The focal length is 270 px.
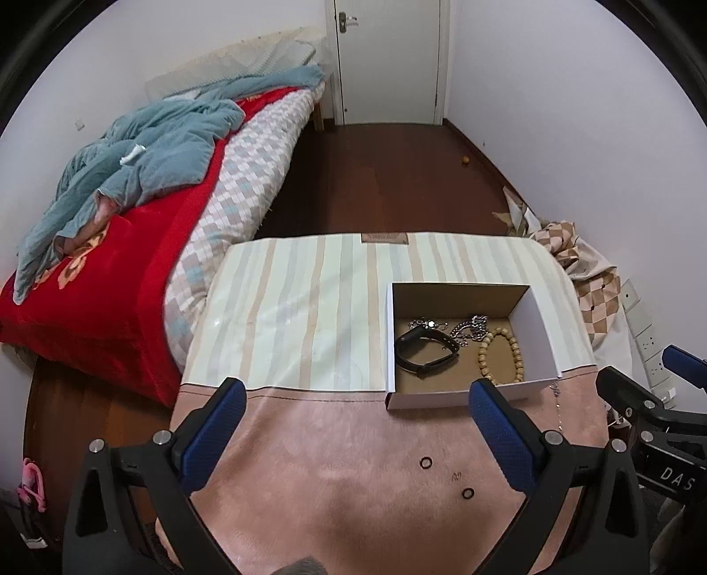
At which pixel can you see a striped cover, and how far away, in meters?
(309, 292), 0.367 meters

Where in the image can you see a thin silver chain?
(558, 404)

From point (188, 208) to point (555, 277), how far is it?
685mm

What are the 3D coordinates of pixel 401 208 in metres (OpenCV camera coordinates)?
(0.216, -0.432, 1.206)

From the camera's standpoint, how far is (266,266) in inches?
15.84

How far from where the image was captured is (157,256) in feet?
1.155

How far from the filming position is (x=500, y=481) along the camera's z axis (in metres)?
0.214

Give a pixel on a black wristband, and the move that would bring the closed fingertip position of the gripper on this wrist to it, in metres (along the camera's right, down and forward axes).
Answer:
[424, 352], offset (0.082, 0.027, 0.180)

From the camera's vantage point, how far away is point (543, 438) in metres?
0.062

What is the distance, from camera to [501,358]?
298 millimetres

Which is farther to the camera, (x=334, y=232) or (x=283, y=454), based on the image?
(x=334, y=232)

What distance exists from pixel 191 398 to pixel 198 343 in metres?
0.081

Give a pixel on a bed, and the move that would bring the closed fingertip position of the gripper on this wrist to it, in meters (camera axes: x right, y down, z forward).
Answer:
[133,248], offset (-0.416, -0.132, 0.242)

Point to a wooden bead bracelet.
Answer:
(502, 355)

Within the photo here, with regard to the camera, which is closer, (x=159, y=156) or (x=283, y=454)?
(x=283, y=454)

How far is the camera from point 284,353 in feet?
1.036

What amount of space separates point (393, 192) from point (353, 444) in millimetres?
1255

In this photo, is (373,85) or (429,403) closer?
(429,403)

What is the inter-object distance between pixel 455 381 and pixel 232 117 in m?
0.936

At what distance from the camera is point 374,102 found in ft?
5.893

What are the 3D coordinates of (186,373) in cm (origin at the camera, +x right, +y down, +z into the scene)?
(-22.5, 9.6, 30.0)

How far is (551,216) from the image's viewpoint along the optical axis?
93.6 centimetres

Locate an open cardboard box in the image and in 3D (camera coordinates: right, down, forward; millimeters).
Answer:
[536,320], at (208, 23, 261)
